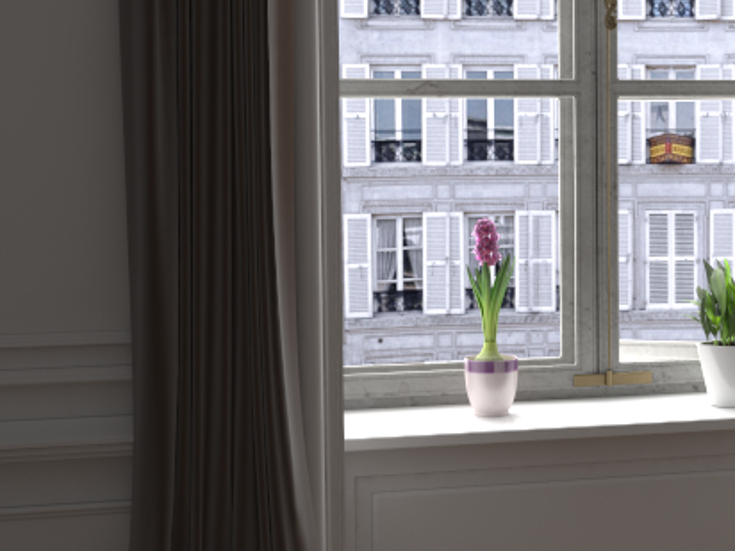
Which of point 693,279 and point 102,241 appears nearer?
point 102,241

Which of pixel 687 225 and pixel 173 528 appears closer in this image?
pixel 173 528

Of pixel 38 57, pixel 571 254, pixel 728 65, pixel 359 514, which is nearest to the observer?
pixel 38 57

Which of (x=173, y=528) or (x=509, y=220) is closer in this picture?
(x=173, y=528)

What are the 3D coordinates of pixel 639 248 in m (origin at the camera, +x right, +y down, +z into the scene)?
(1.21, -0.12, 6.93)

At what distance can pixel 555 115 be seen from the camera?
22.5 ft

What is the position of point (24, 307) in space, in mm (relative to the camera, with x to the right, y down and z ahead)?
(-658, 60, 3140)

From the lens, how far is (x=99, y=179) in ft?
10.3

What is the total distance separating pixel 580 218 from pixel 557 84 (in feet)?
1.13

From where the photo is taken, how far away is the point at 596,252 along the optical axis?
157 inches

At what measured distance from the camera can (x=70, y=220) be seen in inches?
124

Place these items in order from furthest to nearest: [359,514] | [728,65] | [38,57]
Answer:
[728,65] > [359,514] > [38,57]

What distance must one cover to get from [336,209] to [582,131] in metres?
0.98

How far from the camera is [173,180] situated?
10.1 feet

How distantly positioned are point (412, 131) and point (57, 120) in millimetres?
3795

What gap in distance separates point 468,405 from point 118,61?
1.33m

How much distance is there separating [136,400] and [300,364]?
32 centimetres

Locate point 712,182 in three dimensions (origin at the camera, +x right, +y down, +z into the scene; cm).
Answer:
(153, -41, 690)

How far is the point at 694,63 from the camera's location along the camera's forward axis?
6.86m

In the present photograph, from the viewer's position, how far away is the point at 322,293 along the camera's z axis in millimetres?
3183

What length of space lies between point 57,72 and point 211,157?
0.34 metres

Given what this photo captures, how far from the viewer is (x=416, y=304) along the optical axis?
6883mm

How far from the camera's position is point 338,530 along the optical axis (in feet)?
10.7
